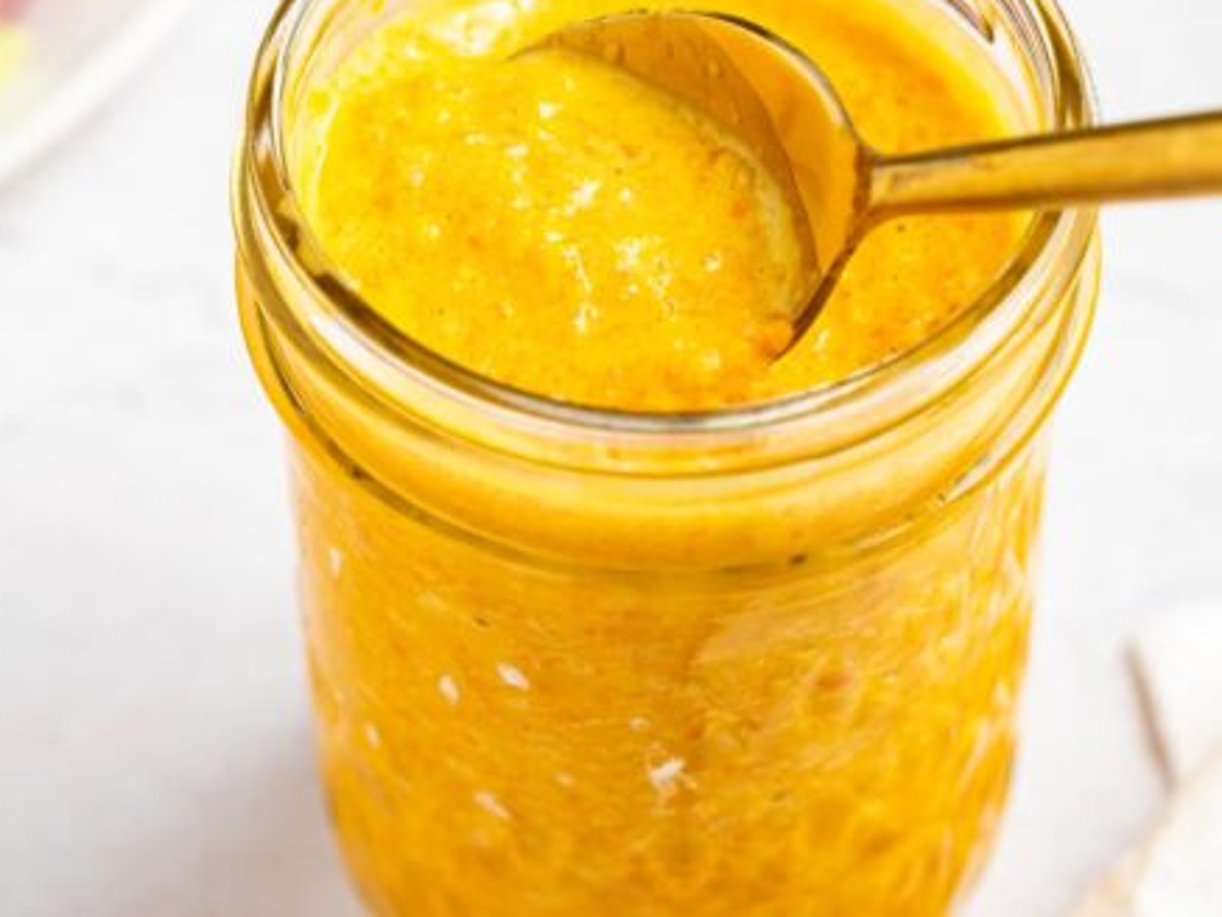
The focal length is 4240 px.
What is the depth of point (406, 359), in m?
0.330
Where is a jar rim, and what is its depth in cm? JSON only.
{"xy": [638, 429], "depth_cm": 32.4}
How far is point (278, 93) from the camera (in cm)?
34.8
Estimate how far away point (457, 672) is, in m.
0.359
